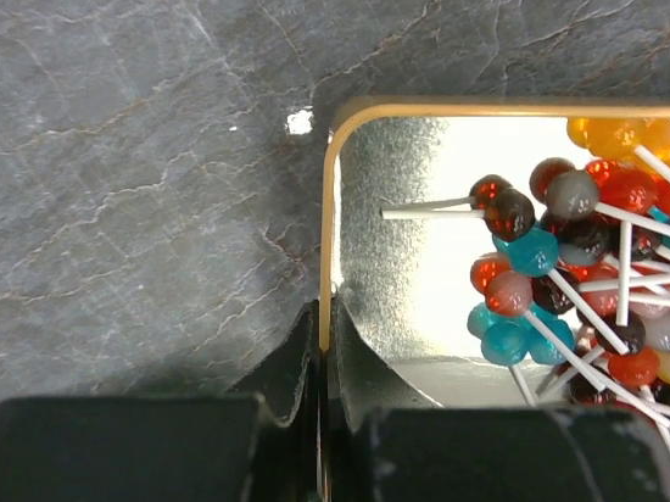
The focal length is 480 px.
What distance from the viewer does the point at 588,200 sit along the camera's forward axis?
12.6 centimetres

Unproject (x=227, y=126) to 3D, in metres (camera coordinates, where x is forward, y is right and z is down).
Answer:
(0.146, -0.033, -0.038)

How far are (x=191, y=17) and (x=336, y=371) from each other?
0.108 meters

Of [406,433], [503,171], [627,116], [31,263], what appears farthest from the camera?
[31,263]

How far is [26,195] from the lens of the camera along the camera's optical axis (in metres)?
0.158

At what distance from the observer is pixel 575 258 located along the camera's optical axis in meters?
0.132

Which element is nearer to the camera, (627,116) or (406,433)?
(406,433)

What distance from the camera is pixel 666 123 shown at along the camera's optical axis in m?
0.122

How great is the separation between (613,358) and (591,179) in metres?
0.059

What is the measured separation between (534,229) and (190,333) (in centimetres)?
12.1

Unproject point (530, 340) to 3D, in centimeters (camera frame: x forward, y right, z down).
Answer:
(14.7, 6.0, 2.8)

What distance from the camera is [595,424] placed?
1.30 inches

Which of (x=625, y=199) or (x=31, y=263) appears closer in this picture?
(x=625, y=199)

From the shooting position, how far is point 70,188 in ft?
0.511

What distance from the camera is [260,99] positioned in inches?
5.62

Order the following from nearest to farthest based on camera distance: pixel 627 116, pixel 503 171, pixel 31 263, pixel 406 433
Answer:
pixel 406 433 → pixel 627 116 → pixel 503 171 → pixel 31 263

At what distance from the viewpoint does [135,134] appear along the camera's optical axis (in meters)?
0.149

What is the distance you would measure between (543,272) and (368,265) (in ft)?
0.173

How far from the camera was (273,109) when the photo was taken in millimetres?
144

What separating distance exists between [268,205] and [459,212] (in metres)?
0.060

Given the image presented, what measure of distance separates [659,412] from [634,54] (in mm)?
106

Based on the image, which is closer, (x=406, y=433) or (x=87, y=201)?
(x=406, y=433)

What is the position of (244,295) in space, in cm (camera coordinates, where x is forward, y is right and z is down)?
(16.7, -3.2, 1.6)
